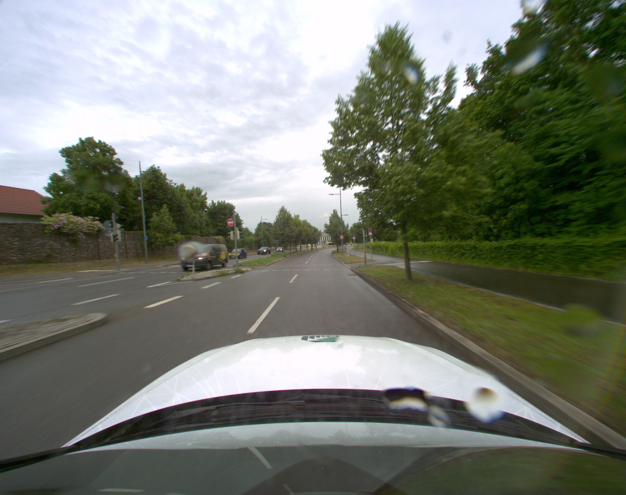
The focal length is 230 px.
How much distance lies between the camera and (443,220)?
7311mm

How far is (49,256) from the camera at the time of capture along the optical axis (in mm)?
17338

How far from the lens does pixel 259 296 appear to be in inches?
290

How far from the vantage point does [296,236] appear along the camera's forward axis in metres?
45.6

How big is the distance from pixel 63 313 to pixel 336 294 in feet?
23.9

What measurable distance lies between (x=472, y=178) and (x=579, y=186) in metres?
7.57

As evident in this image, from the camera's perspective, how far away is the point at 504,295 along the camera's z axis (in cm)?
578

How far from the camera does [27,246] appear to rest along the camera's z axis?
1633cm

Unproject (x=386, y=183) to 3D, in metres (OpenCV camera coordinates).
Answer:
(2.07, -1.83, 6.98)

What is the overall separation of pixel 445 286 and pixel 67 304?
11.7 meters

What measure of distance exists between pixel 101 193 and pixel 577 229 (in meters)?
38.6

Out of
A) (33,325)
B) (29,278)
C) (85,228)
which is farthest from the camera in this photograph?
(85,228)

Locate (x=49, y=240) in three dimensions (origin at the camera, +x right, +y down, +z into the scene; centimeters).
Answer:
(-1999, -44, 1747)

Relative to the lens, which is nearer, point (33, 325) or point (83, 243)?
point (33, 325)

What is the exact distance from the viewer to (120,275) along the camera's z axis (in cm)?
1473

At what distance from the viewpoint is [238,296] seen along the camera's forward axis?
24.6 ft

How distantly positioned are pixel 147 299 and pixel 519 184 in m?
16.1

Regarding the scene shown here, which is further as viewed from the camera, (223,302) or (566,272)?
(566,272)

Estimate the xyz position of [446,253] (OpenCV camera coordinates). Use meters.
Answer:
(8.57, 0.51, 15.57)

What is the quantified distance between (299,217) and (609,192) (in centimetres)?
4835

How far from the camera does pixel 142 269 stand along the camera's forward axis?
1845cm

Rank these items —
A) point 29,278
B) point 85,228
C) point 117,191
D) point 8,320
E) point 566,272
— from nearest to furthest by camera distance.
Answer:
point 8,320
point 566,272
point 29,278
point 85,228
point 117,191

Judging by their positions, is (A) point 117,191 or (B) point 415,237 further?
(A) point 117,191
